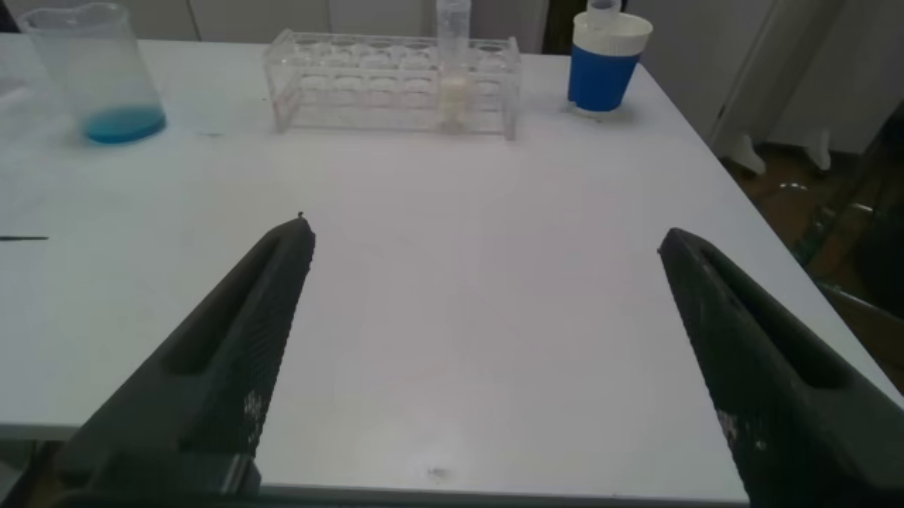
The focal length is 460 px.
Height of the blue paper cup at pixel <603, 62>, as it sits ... 9 cm
